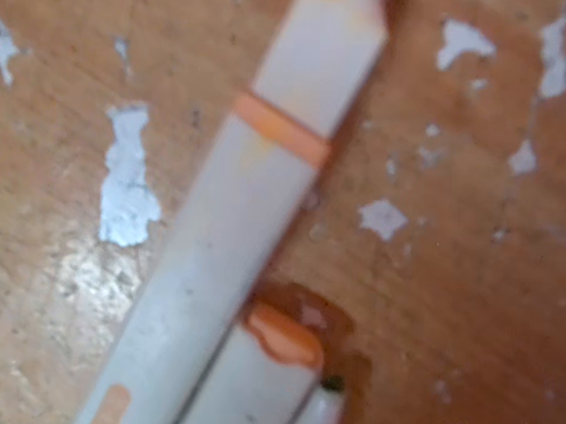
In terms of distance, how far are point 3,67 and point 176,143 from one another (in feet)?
0.091

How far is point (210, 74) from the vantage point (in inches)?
3.03

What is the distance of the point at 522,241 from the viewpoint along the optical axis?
0.077 metres

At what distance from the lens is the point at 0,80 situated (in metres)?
0.081

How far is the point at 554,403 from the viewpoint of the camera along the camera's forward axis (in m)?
0.081

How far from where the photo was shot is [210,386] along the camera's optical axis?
7.8 cm

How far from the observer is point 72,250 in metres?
0.085

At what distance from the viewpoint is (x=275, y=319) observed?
78 mm

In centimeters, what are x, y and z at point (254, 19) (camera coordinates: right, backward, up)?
(-0.4, -7.5, 2.3)

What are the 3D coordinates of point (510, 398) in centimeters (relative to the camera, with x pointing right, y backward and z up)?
(3.3, -8.1, -2.6)

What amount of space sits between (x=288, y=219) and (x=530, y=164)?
3.2cm

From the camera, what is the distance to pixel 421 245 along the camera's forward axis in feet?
0.258

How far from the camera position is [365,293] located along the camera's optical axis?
81 mm

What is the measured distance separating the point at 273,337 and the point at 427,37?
0.042m

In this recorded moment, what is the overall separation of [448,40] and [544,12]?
1.1 cm

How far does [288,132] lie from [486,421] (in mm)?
51

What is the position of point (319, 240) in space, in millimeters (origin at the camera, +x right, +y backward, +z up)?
(5, -80, -4)

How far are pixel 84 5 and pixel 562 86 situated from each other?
6.3 cm
